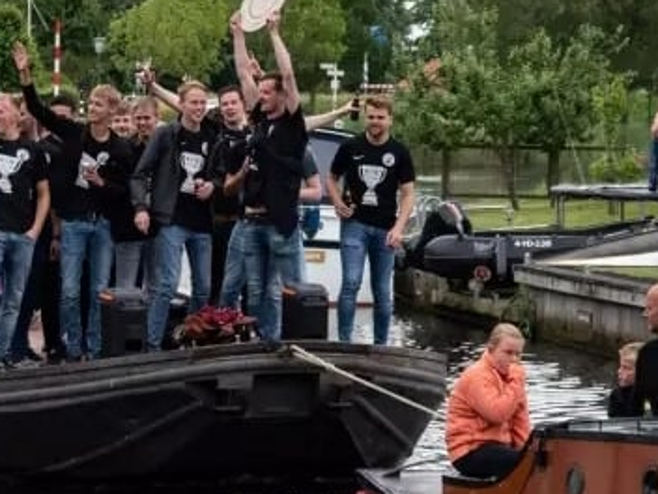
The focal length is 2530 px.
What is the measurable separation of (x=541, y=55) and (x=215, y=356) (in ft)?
108

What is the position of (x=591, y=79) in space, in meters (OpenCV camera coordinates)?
(4.97, -3.16, 47.71)

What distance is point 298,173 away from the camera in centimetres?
1731

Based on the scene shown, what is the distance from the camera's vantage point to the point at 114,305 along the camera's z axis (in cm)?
1751

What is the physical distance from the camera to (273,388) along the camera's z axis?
54.1 ft

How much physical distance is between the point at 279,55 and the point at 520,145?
31.6 m

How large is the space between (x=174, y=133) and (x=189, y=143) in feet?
0.44

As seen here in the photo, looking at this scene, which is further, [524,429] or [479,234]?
[479,234]

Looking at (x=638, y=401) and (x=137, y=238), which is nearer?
(x=638, y=401)

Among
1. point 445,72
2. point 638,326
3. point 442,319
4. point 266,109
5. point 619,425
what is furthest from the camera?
point 445,72

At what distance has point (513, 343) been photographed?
542 inches

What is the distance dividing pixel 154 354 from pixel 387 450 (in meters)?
1.83

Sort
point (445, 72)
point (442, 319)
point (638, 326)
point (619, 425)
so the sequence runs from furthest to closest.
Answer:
point (445, 72) → point (442, 319) → point (638, 326) → point (619, 425)

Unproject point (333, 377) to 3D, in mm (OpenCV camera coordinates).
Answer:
(31, 843, 16450)

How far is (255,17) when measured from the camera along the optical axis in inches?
640

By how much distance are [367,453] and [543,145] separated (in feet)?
101

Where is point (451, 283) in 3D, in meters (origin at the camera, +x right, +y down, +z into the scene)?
(1.61, 0.48, 33.19)

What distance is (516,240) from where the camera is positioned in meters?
33.3

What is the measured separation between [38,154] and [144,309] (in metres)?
1.31

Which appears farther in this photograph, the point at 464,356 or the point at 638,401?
the point at 464,356

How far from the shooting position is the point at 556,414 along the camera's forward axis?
70.4 ft

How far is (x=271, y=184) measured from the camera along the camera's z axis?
17.3 m

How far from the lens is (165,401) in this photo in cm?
1658
